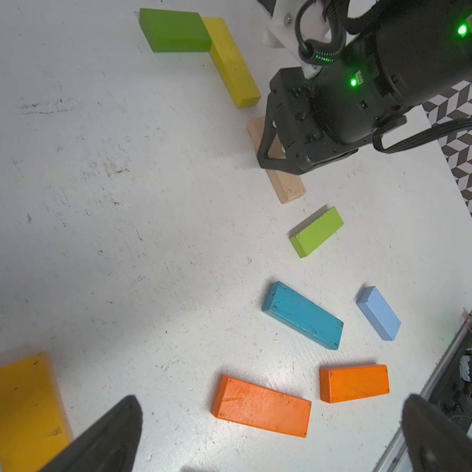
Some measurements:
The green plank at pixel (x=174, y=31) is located 30.8 centimeters from the end effector's fingertips.
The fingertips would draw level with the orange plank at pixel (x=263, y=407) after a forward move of 8.2 centimeters.
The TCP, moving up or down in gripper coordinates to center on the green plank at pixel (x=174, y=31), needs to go 15.1 centimeters up.
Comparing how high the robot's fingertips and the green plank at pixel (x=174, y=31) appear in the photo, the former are lower.
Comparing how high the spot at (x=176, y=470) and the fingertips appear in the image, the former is lower.
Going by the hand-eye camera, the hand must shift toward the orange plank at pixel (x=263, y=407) down.
